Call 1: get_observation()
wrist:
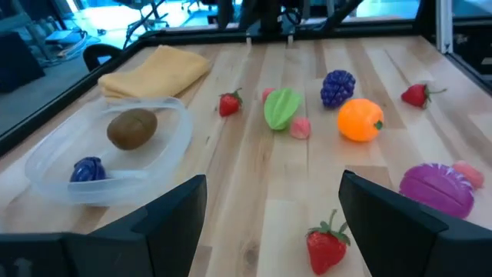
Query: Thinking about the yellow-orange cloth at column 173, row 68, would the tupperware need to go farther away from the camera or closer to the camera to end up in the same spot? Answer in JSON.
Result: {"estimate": "farther"}
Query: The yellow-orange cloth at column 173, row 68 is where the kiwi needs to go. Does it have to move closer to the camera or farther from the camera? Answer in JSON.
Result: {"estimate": "farther"}
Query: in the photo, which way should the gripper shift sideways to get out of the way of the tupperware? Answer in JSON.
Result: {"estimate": "right"}
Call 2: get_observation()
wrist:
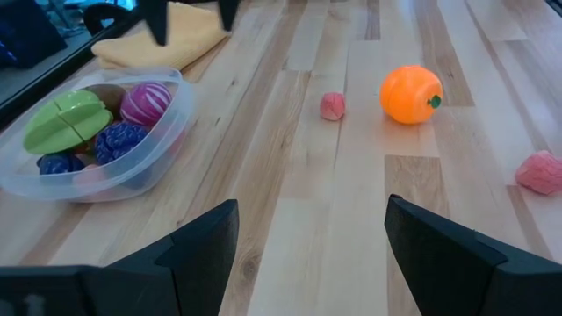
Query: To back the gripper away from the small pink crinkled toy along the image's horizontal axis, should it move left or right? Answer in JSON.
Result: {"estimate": "left"}
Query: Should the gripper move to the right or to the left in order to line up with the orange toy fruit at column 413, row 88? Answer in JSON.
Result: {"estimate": "right"}
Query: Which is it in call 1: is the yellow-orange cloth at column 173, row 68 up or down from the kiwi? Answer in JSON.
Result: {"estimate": "up"}
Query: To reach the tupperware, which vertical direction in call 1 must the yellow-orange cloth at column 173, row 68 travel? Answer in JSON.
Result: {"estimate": "down"}
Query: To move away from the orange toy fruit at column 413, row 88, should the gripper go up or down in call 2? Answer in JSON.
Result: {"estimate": "down"}
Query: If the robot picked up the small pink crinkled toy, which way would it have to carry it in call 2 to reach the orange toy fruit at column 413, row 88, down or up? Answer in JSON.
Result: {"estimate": "up"}
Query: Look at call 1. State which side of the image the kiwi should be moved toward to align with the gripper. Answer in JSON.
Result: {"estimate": "right"}
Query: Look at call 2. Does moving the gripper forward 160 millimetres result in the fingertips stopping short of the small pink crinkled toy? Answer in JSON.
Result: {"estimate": false}
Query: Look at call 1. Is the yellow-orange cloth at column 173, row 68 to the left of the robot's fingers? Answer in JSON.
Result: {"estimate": true}
